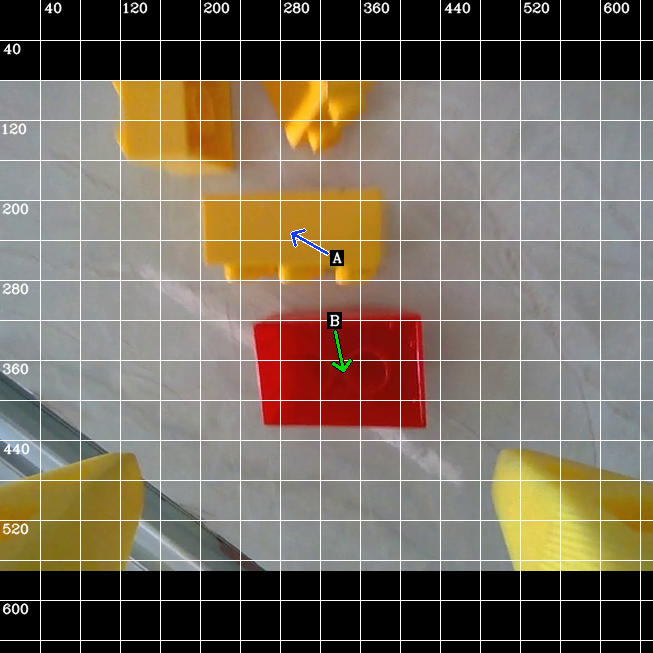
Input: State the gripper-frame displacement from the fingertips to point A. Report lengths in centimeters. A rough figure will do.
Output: left by 1 cm, up by 4 cm and forward by 4 cm
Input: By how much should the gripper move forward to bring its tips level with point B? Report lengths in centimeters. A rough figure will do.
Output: 4 cm
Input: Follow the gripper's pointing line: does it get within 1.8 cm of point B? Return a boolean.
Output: true
